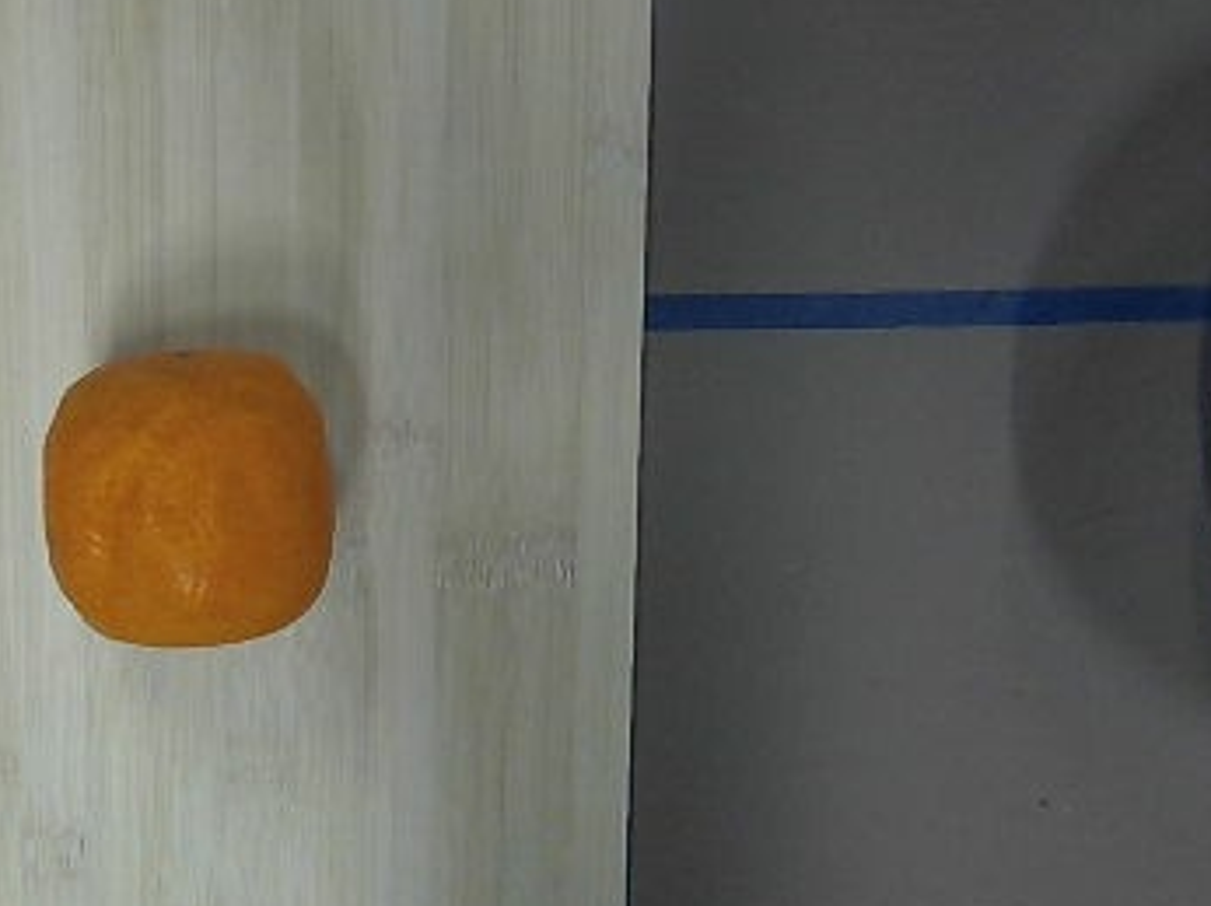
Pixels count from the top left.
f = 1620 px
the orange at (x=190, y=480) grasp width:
7 cm
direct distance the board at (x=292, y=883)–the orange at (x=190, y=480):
15 cm
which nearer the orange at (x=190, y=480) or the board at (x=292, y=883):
the orange
